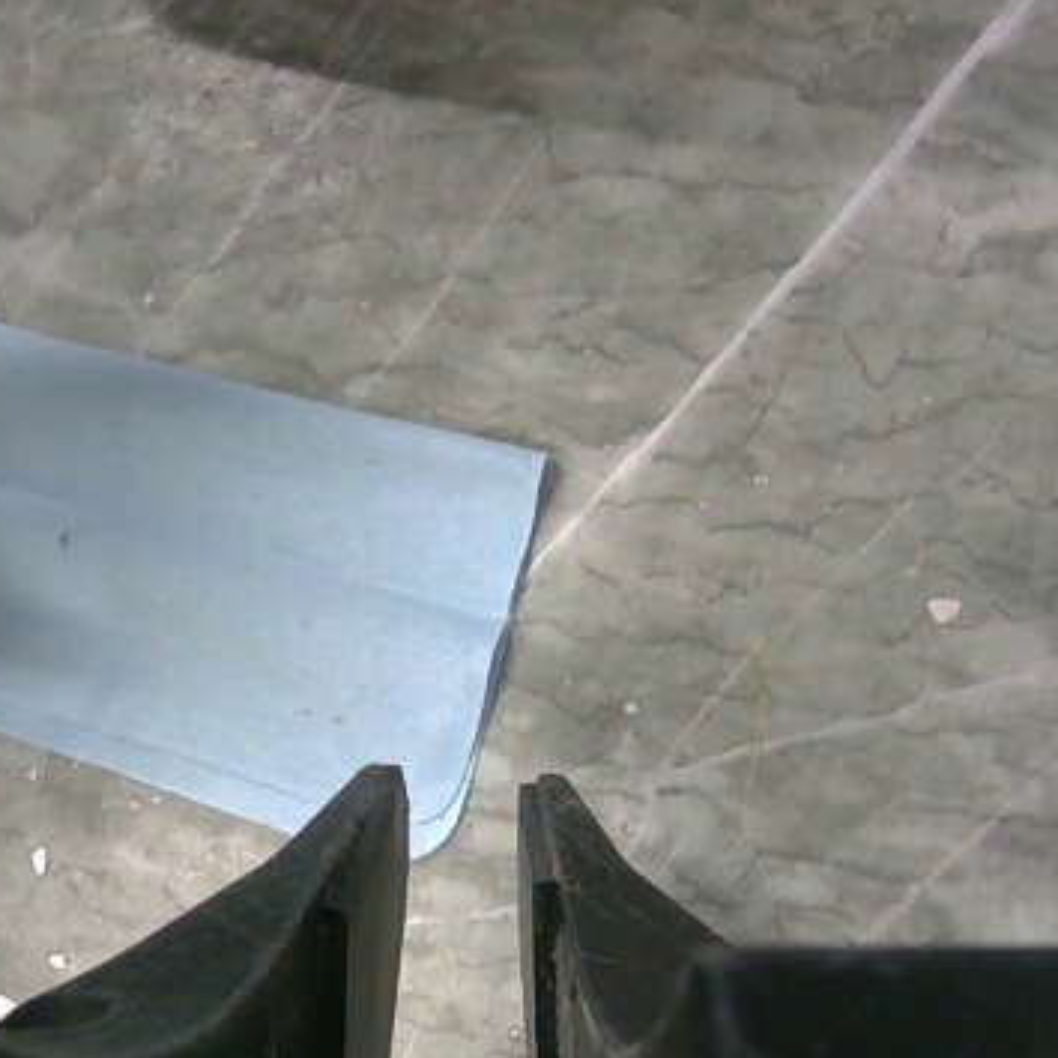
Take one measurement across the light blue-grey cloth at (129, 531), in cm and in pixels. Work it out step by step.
Actual size: about 6.7 cm
Opposite edges: (72, 758), (170, 369)
Size in the image = sqrt((170 - 72)^2 + (758 - 369)^2) = 401 px
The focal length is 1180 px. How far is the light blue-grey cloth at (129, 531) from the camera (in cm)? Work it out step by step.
Depth = focal length * actual size / size in the image = 1180 * 6.7 / 401 = 19.7 cm
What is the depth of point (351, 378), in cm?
18.7
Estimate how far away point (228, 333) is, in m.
0.191
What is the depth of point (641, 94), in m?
0.176
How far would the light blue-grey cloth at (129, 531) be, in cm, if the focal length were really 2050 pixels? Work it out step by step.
Depth = focal length * actual size / size in the image = 2050 * 6.7 / 401 = 34.3 cm
